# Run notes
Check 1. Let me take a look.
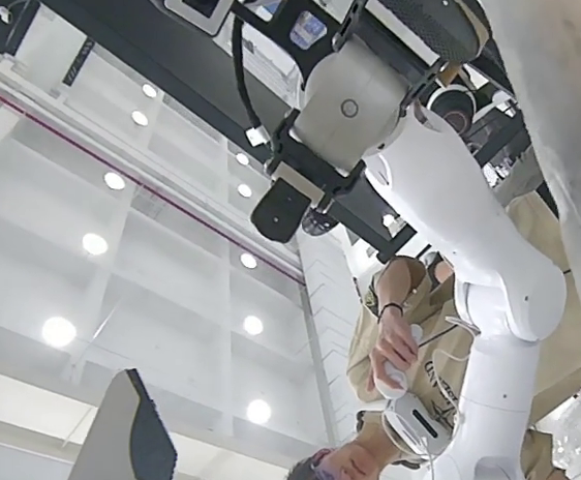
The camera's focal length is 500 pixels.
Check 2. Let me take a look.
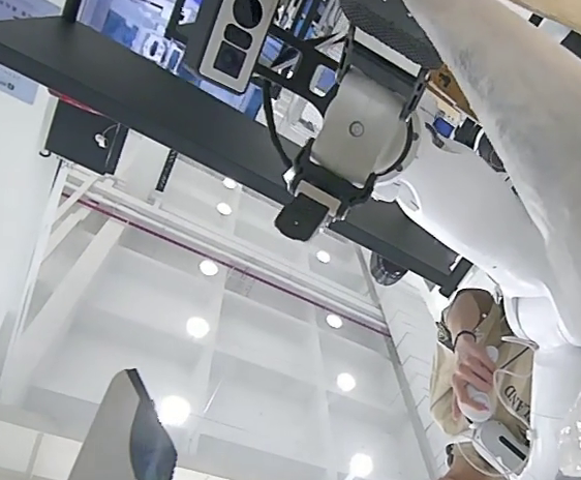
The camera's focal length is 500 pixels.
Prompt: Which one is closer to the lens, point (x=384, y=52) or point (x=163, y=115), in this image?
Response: point (x=384, y=52)

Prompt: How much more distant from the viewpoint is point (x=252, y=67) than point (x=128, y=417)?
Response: 23.8 cm

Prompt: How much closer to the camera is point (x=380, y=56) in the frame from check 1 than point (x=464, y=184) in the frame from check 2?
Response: 17.4 cm

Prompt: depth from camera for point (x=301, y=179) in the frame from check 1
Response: 26.4 cm

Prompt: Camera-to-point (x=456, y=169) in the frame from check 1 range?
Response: 41.3 cm

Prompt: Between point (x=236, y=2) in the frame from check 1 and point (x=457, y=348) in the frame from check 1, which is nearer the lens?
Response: point (x=236, y=2) in the frame from check 1

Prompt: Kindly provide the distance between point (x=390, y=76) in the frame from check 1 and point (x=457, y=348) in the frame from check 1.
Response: 69.6 cm

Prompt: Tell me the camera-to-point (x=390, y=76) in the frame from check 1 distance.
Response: 25.9 cm

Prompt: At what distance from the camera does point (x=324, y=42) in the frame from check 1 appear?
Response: 32.5 cm

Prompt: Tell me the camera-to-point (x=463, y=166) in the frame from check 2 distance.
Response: 43.2 cm

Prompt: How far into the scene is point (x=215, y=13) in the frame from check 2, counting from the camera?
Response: 33.0 cm

